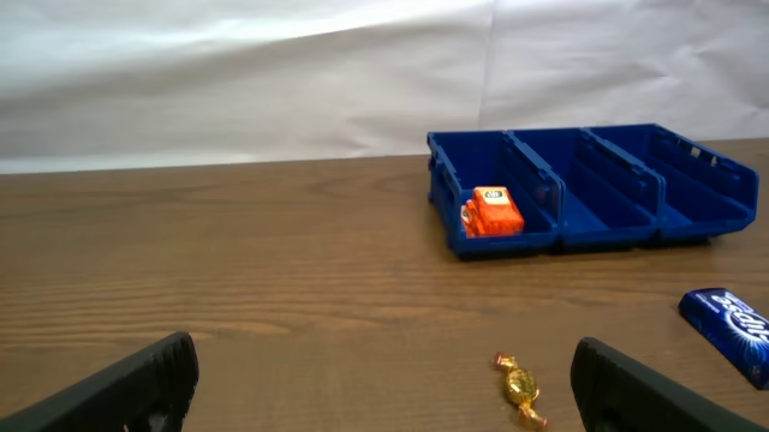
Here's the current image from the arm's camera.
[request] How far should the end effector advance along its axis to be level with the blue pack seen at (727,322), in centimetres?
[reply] The blue pack seen at (727,322): 17.0 centimetres.
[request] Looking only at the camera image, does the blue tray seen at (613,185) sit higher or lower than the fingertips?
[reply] The blue tray seen at (613,185) is higher in the camera image.
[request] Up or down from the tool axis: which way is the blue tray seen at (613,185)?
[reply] For pointing at the blue tray seen at (613,185), the required vertical shift in the end effector's frame is down.
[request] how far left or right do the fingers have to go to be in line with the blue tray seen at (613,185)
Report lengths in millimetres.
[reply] For the blue tray seen at (613,185): 236 millimetres right.
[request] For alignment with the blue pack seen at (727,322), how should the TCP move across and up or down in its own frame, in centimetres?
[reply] In the gripper's frame, pointing the fingers straight at the blue pack seen at (727,322) calls for a shift of 25.3 centimetres right and 12.6 centimetres down.
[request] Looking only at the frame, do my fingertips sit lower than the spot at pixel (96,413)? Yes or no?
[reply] No.
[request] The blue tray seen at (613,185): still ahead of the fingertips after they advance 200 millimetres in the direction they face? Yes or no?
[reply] Yes.
